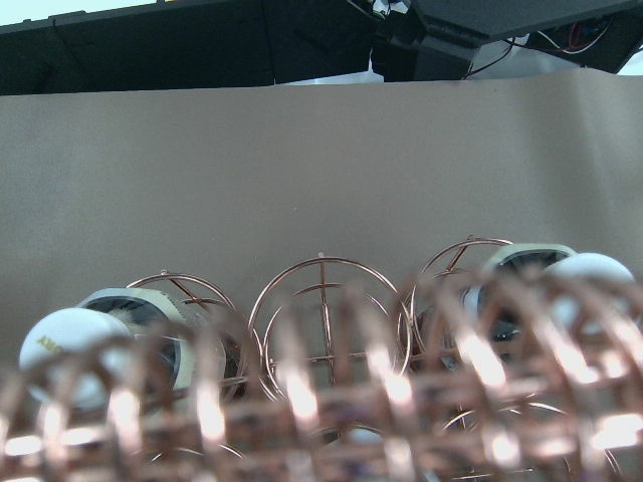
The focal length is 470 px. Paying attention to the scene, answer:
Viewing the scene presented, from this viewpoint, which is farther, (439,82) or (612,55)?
(612,55)

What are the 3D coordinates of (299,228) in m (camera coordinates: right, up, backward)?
(-0.018, 0.013, -0.389)

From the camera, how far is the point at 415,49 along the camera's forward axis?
1.423 feet

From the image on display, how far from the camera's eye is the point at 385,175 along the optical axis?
0.405 m

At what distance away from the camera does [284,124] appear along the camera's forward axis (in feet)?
1.390

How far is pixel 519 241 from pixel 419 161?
0.107 m

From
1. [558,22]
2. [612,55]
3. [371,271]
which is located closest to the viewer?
[371,271]

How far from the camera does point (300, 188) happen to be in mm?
402

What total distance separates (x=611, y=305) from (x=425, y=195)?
0.708 ft

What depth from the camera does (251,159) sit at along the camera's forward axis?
16.24 inches

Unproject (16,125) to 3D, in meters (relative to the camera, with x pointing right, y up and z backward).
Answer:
(-0.281, 0.109, -0.428)

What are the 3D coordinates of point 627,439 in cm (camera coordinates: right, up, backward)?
(11.8, -7.6, -17.9)

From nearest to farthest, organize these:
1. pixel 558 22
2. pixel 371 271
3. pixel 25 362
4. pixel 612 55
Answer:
pixel 25 362 → pixel 371 271 → pixel 558 22 → pixel 612 55

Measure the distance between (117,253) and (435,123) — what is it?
0.975 ft

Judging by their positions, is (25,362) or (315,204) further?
(315,204)

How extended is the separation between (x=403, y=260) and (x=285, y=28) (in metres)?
0.256

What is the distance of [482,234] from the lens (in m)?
0.385

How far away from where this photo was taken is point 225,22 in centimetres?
43.5

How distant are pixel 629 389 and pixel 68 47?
1.614 feet

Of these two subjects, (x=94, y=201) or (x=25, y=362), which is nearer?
(x=25, y=362)

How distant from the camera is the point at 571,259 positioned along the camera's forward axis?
0.211m

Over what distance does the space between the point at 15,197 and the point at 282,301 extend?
0.251 meters

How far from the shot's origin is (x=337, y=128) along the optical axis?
422 mm
